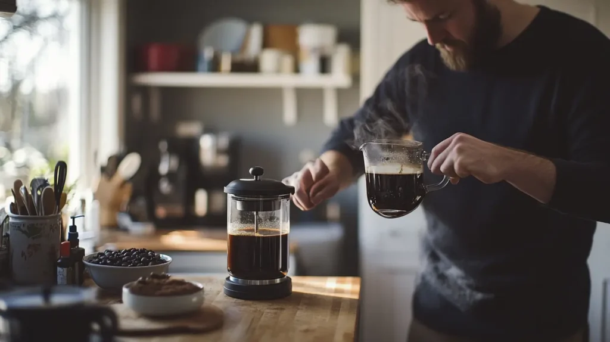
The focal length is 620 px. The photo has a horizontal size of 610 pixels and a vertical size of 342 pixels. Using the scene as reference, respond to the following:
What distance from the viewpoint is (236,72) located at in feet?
10.7

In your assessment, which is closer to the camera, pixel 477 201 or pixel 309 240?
pixel 477 201

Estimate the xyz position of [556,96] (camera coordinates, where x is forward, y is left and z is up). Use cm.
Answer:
(156, -63, 19)

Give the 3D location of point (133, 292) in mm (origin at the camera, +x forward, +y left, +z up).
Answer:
(1228, 339, -241)

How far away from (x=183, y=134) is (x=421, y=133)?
2.00 meters

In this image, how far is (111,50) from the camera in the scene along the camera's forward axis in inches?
123

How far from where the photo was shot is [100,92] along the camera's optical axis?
3.16 metres

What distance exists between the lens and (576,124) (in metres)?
1.48

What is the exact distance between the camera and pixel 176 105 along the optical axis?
3.54 m

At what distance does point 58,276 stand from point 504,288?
1111 mm

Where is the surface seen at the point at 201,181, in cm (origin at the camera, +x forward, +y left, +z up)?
(314, 52, -5)

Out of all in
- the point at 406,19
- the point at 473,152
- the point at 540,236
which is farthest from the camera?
the point at 406,19

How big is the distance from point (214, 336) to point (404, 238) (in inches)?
66.3

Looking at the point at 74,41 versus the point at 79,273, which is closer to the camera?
the point at 79,273

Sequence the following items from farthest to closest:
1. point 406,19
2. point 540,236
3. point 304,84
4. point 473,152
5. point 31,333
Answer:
point 304,84 → point 406,19 → point 540,236 → point 473,152 → point 31,333

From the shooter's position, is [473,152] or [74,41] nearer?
[473,152]

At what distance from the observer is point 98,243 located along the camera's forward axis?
8.36ft

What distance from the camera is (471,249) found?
1675 millimetres

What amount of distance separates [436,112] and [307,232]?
4.75 ft

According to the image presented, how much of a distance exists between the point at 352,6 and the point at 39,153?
182 cm

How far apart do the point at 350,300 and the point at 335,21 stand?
7.68 ft

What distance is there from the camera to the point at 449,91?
1751 millimetres

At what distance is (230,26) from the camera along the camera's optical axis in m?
3.30
